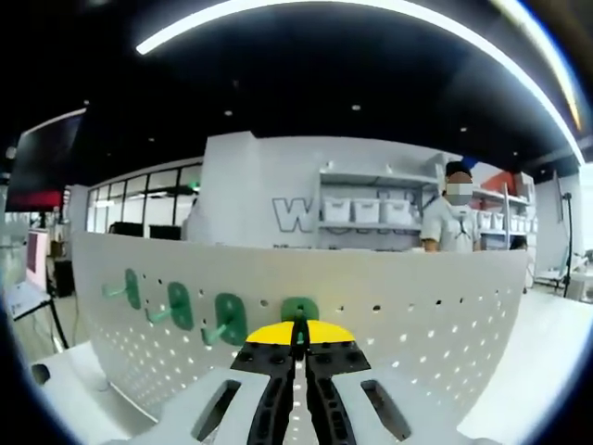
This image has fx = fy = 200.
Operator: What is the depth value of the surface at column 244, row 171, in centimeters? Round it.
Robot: around 256 centimeters
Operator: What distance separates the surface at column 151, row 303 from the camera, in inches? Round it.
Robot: around 6 inches
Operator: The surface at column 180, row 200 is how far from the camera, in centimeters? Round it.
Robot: around 333 centimeters
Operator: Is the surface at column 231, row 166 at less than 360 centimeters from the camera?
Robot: yes
